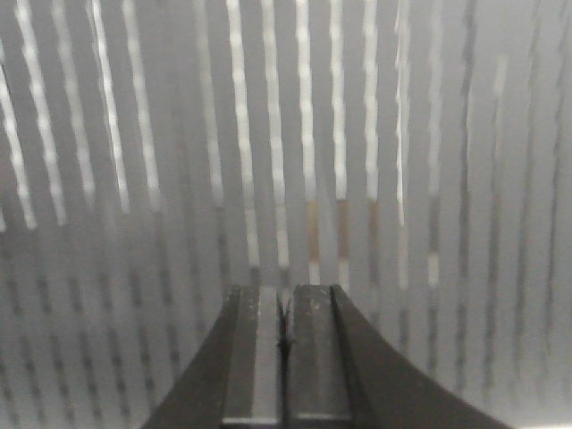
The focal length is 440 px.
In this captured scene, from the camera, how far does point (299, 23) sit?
0.693 ft

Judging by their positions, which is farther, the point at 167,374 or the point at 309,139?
the point at 167,374

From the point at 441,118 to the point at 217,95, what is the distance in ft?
0.368

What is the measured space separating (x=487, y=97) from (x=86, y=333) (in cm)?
24.2

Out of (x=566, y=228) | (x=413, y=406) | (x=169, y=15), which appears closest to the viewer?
(x=413, y=406)

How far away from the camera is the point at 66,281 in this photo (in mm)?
235

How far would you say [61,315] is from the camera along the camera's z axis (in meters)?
0.238

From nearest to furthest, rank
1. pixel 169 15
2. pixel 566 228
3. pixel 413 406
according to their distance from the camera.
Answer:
1. pixel 413 406
2. pixel 169 15
3. pixel 566 228

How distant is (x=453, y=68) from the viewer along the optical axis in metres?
0.218

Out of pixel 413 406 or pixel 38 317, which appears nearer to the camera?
pixel 413 406

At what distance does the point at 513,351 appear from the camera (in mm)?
251

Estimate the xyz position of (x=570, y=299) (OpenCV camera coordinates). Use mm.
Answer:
(158, 55, 246)

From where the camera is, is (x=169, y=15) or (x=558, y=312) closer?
(x=169, y=15)

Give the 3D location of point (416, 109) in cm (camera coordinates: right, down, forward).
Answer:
(6.6, -4.5, 22.1)

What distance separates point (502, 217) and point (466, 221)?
0.062 ft

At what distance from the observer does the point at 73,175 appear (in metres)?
0.223

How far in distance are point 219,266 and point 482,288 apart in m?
0.143

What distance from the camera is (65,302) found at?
23.7cm

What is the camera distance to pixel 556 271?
0.794 ft

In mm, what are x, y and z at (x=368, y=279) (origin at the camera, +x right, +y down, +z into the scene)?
(45, 42, 238)

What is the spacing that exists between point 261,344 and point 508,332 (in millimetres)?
212

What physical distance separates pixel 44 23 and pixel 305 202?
150mm

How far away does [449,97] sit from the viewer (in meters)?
0.220
